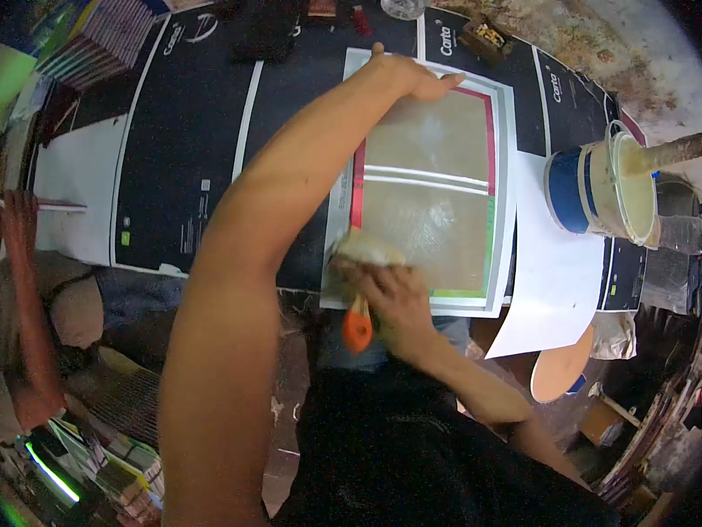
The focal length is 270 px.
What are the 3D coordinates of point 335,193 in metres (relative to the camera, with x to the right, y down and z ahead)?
(-0.023, -0.106, 0.396)

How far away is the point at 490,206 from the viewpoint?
393 millimetres

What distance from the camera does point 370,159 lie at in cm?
37.8

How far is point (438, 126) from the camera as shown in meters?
0.37

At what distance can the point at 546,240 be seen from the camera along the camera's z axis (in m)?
0.42

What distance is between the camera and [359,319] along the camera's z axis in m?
0.25

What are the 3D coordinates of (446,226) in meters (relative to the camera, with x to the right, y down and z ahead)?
(0.147, -0.057, 0.393)

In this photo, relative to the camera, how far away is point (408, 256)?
395mm

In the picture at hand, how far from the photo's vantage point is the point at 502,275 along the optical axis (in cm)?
42.6

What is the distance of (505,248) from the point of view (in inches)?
16.52

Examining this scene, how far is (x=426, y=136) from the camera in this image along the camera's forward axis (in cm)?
37.4

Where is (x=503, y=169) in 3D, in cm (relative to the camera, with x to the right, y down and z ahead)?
(27.0, -16.4, 40.0)
